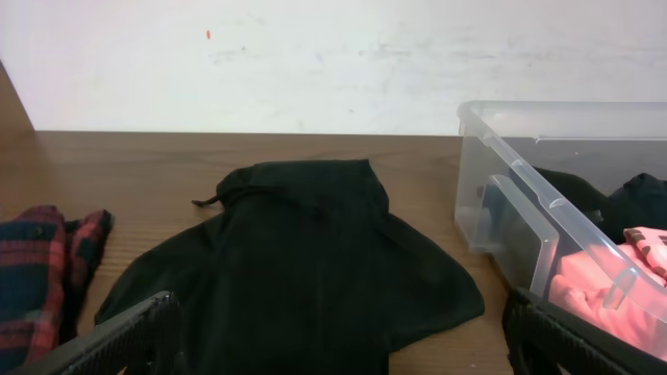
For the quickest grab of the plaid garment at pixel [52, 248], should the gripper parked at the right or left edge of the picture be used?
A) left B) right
A
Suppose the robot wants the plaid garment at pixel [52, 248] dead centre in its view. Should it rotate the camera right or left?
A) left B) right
A
